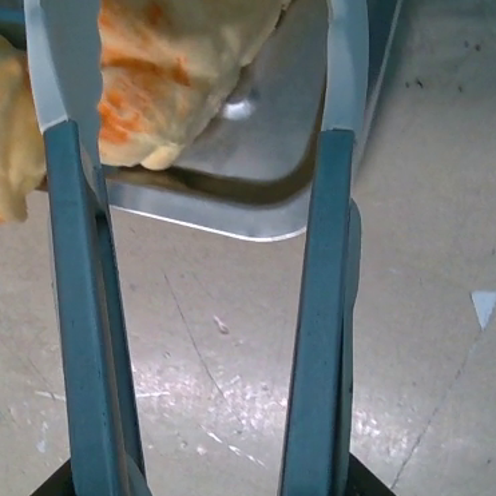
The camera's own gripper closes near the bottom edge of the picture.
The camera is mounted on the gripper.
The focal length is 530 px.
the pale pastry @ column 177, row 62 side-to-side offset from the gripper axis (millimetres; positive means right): -11
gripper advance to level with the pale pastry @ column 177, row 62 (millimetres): 103
